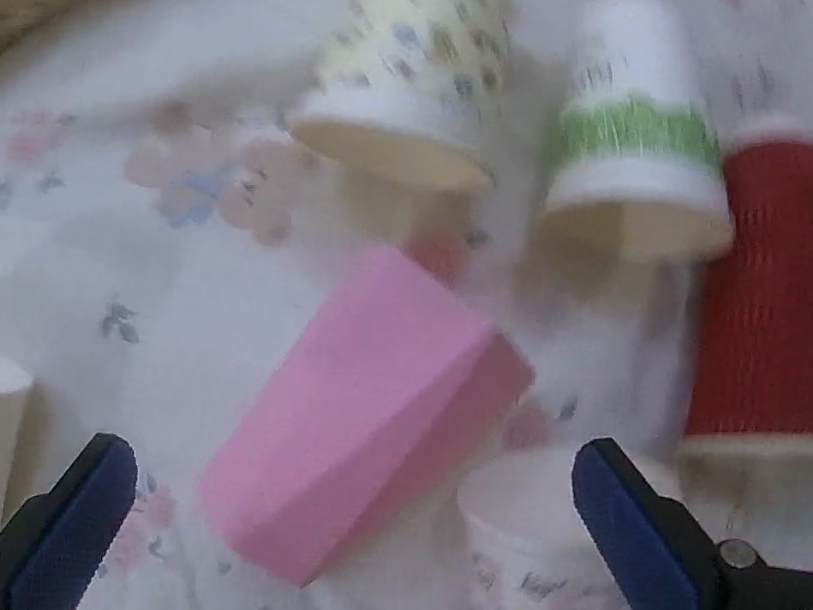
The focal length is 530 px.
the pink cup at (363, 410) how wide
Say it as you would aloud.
Six centimetres

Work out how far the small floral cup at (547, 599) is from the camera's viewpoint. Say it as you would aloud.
Twelve centimetres

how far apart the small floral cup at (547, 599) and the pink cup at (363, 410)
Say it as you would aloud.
Seven centimetres

